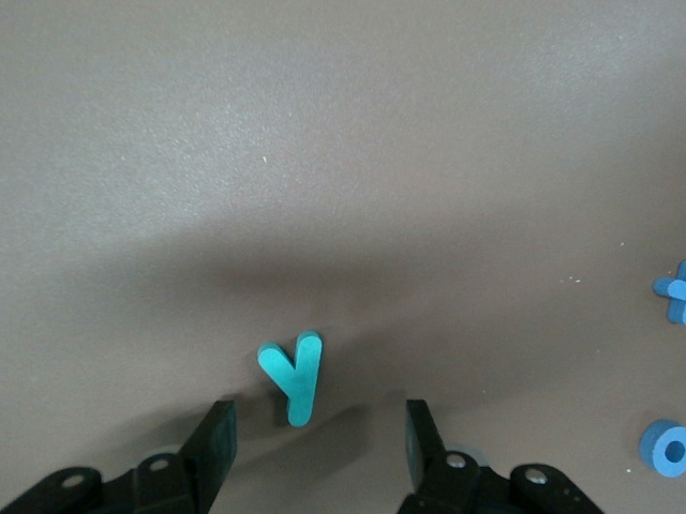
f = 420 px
> Camera-to-surface at (403,389) range? Reply in plain English.
The camera sees the surface at (403,389) at a depth of 17.1 centimetres.
> Camera-to-surface at (401,488) range? Reply in plain English.
The camera sees the surface at (401,488) at a depth of 17.4 centimetres.
> Camera-to-surface at (530,106) range? Reply in plain English.
The camera sees the surface at (530,106) at a depth of 17.0 centimetres.
> Camera-to-surface at (369,391) range? Reply in plain English.
The camera sees the surface at (369,391) at a depth of 16.8 centimetres.
